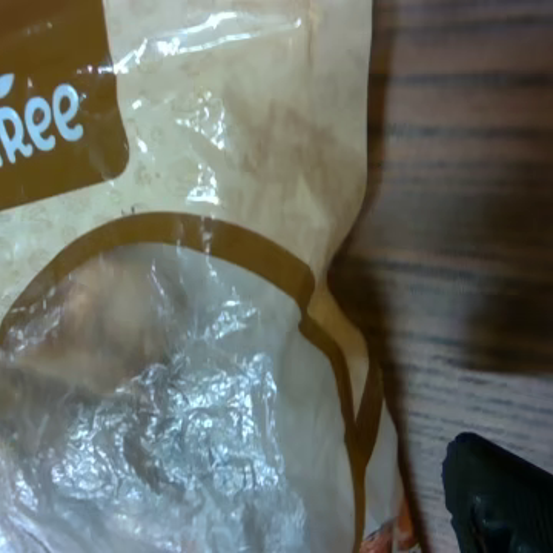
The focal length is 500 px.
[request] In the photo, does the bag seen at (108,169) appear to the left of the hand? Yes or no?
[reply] Yes
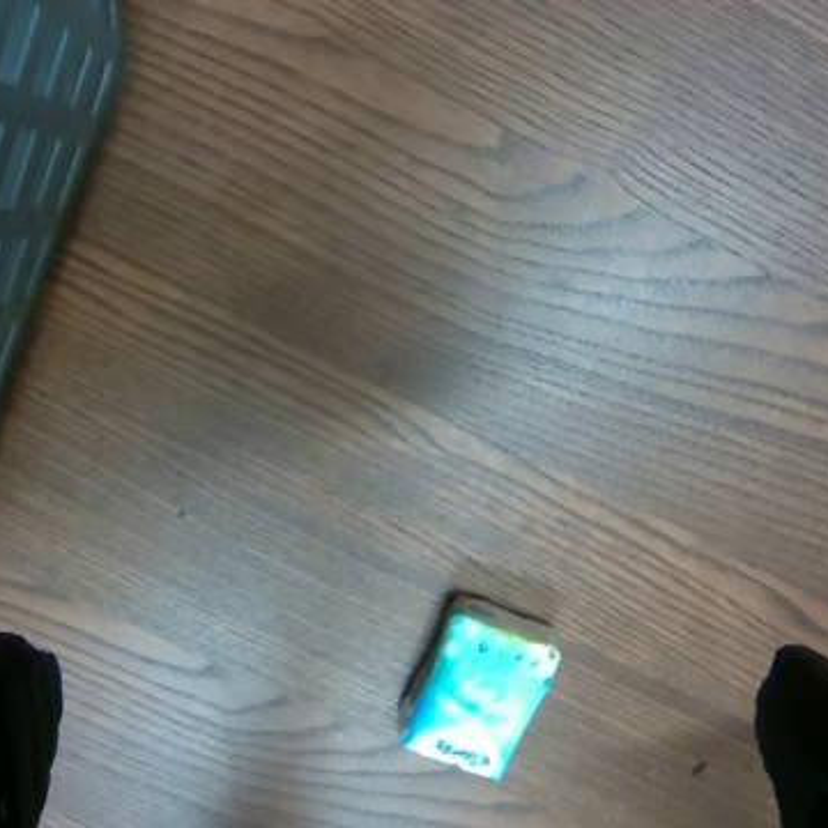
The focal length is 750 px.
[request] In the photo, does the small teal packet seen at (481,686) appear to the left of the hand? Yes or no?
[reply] No
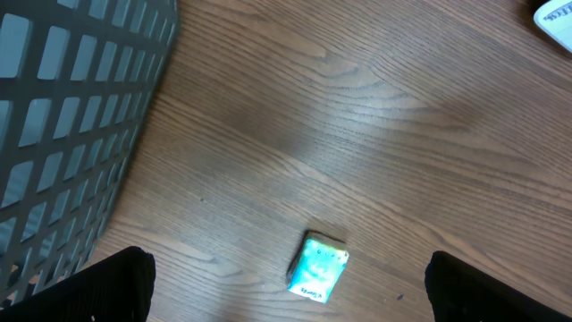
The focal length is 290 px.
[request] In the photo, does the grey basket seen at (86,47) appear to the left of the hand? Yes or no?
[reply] Yes
